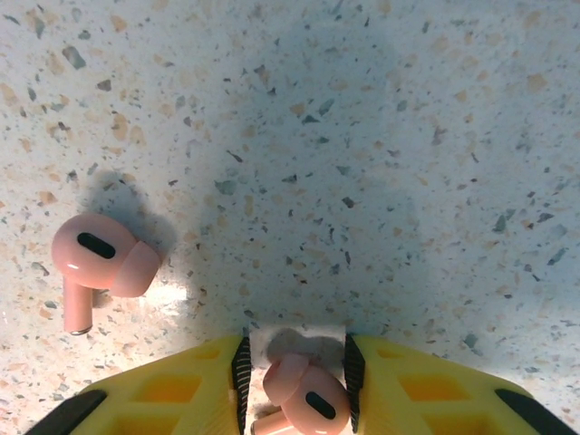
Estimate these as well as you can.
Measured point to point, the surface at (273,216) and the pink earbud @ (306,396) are 43 mm apart.
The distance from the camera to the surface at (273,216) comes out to 81 mm.
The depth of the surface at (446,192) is 77 mm.
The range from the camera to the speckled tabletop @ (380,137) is 74 mm.
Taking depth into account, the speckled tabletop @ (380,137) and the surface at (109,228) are 60 mm apart.
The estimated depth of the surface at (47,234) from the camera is 85 mm.
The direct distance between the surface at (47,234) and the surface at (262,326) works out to 57 mm.
